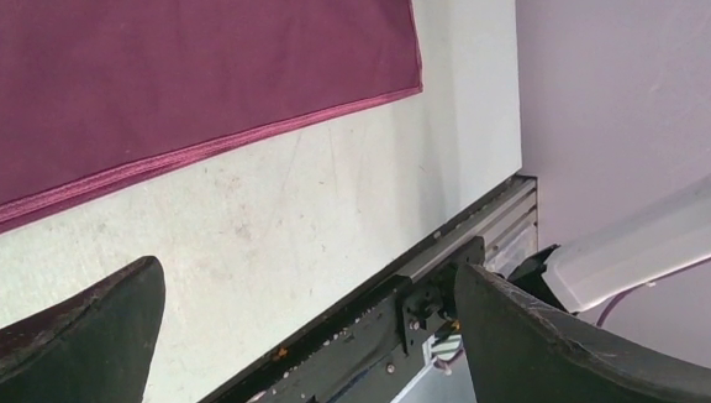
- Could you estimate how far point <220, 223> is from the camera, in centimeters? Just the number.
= 37.6
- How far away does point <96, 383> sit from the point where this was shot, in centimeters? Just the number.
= 9.9
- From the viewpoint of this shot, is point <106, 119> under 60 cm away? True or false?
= True
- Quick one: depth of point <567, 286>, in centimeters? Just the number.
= 53.0
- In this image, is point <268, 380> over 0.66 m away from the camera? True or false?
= False
